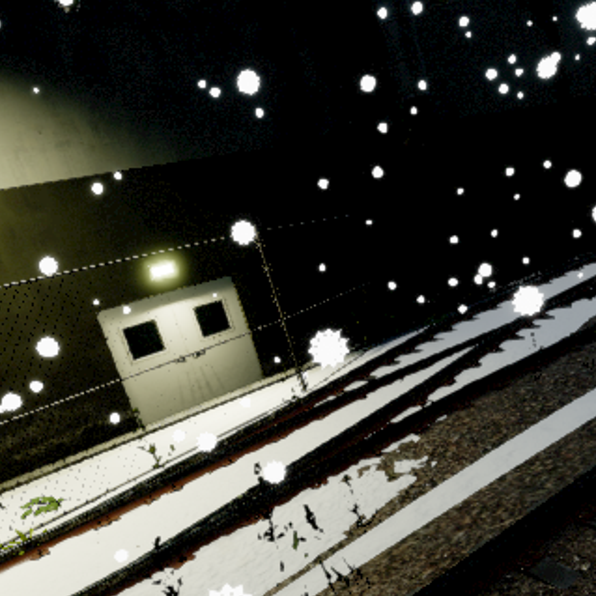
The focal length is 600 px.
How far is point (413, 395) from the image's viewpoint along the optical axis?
769 centimetres

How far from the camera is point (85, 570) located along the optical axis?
18.6 ft

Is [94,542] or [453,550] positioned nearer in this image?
[453,550]

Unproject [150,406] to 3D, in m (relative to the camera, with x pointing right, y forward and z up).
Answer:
(-3.03, 12.71, -2.36)

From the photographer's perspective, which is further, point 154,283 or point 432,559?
point 154,283

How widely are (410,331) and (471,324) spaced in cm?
314

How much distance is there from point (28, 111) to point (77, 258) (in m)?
2.73

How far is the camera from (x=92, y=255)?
40.9ft

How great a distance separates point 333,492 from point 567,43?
62.6 ft

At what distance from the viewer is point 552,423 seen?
612 cm

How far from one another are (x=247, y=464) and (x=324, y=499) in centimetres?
205

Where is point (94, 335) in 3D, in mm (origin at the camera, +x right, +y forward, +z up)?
(-3933, 12293, -850)

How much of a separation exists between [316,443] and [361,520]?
2484 mm

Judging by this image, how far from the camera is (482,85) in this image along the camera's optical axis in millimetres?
18362

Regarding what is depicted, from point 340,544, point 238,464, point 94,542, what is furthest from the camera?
point 238,464

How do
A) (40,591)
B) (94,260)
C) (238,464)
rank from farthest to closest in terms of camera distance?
(94,260), (238,464), (40,591)

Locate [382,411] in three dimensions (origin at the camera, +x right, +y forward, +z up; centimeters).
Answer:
(106, 722, -145)

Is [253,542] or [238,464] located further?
[238,464]

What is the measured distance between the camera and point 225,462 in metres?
7.66

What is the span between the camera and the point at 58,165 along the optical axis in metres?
12.4

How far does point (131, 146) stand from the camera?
13113 millimetres

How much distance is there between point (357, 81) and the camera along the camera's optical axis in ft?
52.8

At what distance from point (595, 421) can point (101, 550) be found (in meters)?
5.22
